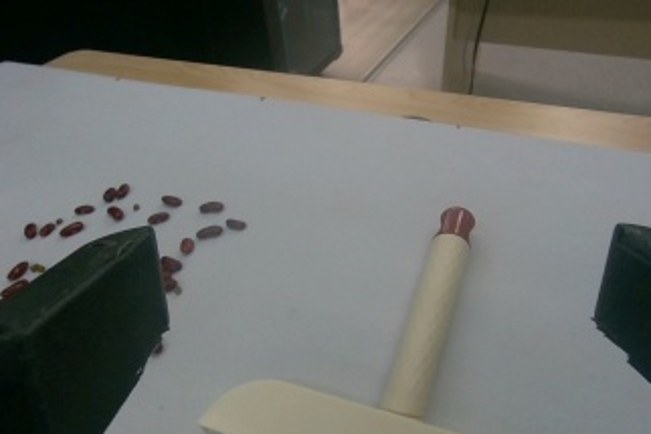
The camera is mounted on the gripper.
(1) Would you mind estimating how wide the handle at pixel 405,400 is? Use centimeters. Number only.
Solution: 2.0
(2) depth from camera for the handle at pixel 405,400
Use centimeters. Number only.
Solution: 19.8
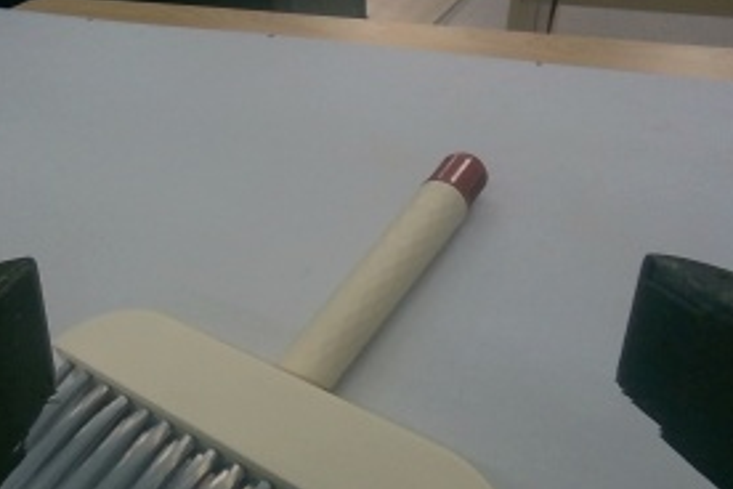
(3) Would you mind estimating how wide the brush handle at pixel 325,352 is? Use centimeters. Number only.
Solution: 2.1
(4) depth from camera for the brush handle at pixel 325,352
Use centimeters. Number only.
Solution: 20.0
